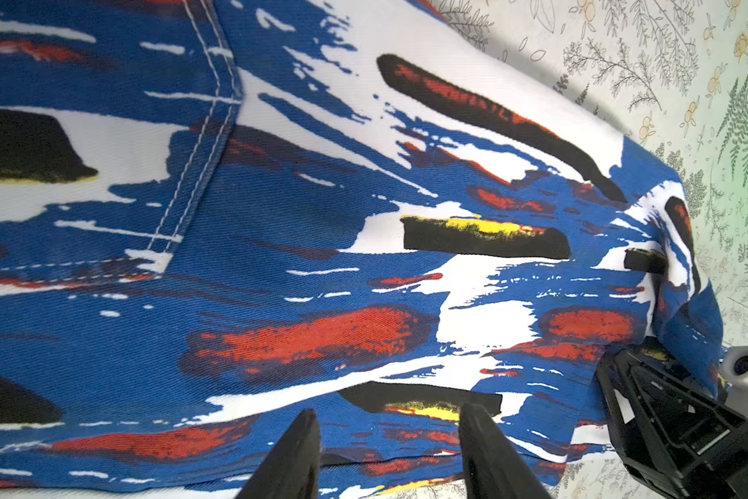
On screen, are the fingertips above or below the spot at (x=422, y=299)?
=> below
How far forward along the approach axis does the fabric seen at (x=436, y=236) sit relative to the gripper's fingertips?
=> 9 cm
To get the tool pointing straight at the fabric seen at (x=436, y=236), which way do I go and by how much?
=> 3 cm right, then 2 cm up
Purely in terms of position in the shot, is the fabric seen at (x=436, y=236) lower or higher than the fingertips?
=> higher
